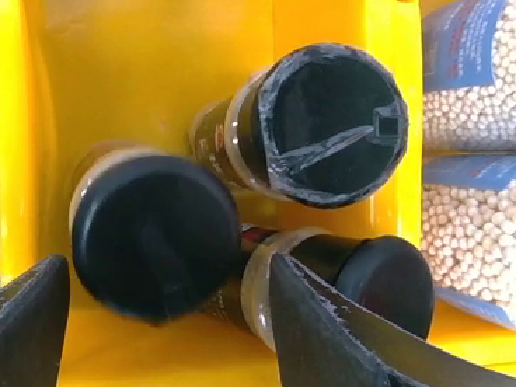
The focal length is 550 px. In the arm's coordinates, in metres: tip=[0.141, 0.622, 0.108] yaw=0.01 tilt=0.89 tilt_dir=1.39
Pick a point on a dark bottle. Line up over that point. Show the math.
Dark bottle: at (152, 218)
Where the gripper would land: (168, 268)
Gap right in the image ≈ -0.007 m
Gap up in the image ≈ 0.015 m
Image right, in the arm's axes = (cos(yaw), sin(yaw)) = (cos(0.01), sin(0.01)) = (1.000, 0.010)
Image up, in the arm's axes = (-sin(yaw), cos(yaw)) = (-0.010, 1.000)
Move = gap right × image right + gap up × image up = -0.007 × (1.000, 0.010) + 0.015 × (-0.010, 1.000) = (-0.007, 0.015) m
Goal = tip + move = (0.141, 0.622) + (-0.007, 0.015) = (0.134, 0.637) m
Length of the move = √((-0.007)² + 0.015²) = 0.017 m
Already lined up (within 0.02 m)? 0.017 < 0.02, so yes
